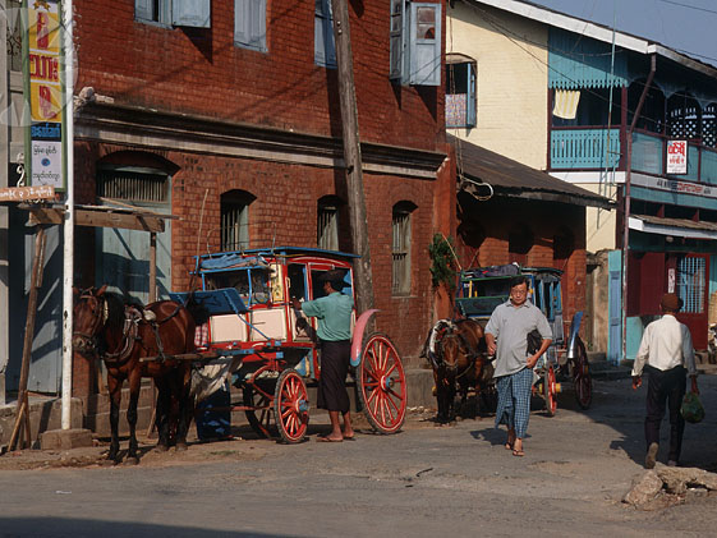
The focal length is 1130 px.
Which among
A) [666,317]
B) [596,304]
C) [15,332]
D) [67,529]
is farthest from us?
[596,304]

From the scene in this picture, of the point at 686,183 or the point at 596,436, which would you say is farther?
the point at 686,183

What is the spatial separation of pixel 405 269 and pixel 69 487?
11.8 m

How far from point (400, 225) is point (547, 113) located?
11503 millimetres

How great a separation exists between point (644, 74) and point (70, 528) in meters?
26.2

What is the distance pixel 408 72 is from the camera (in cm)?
2028

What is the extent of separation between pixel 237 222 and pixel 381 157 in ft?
12.2

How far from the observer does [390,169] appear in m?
20.0

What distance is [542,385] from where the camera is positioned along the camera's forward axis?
1792 cm

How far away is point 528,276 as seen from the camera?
18158mm

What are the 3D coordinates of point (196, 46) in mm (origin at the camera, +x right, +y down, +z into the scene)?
(-2303, -3155, 16061)

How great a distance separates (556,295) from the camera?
19.1m

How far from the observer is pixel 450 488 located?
10344 mm

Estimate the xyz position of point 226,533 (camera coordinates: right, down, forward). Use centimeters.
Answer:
(-90, 180, 770)

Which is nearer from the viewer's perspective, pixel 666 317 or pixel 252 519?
pixel 252 519

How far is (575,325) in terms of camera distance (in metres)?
19.7

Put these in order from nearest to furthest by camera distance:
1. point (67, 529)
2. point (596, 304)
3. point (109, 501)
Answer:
1. point (67, 529)
2. point (109, 501)
3. point (596, 304)

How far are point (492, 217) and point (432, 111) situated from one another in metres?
3.69

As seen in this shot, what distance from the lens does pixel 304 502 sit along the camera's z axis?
9.32 metres

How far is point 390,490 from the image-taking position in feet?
33.2

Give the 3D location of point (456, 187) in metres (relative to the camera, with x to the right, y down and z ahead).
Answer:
(1.90, -1.58, 21.81)

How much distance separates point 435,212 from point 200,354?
9.58 metres

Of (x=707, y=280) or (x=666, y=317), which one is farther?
(x=707, y=280)
